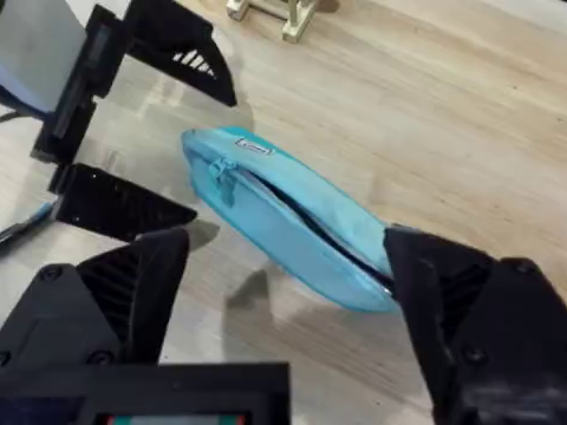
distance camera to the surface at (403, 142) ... 42.9 cm
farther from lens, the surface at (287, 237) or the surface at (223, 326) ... the surface at (223, 326)
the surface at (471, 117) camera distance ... 43.3 cm
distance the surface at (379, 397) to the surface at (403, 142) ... 23.8 cm
